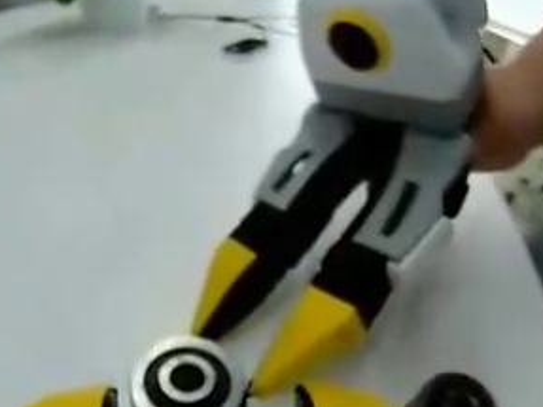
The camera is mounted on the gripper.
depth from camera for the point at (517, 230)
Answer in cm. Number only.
28.7

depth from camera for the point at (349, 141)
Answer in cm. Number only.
18.5

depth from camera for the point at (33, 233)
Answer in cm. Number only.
20.0

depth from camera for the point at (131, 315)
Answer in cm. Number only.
17.0

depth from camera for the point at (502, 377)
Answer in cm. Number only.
16.9

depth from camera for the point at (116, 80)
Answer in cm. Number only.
42.4

